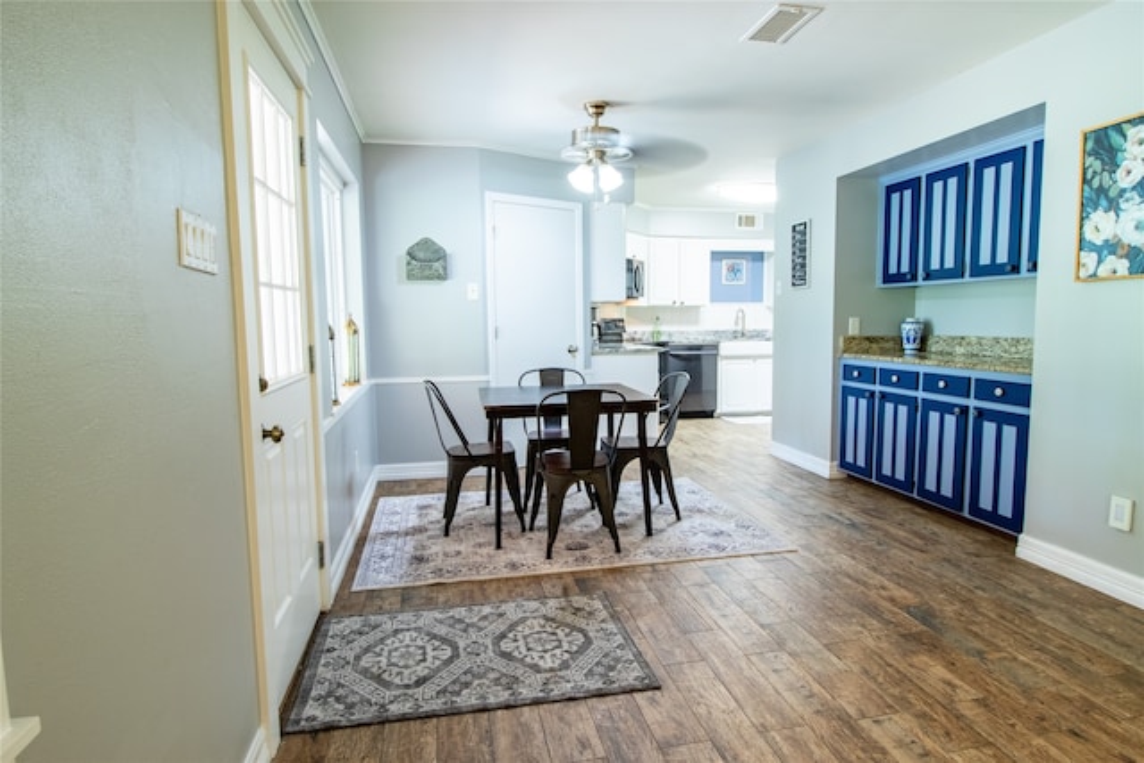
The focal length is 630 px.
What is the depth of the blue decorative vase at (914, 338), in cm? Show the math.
Edge pixels: (912, 317), (912, 355)
Actual size ≈ 26.1 cm
Size in the image = 355 - 317 = 38 px
Distance = focal length × actual size / size in the image = 630 × 26.1 / 38 = 432.7 cm
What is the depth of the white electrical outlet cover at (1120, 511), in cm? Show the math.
Edge pixels: (1121, 496), (1121, 531)
Actual size ≈ 14.9 cm
Size in the image = 531 - 496 = 35 px
Distance = focal length × actual size / size in the image = 630 × 14.9 / 35 = 268.2 cm
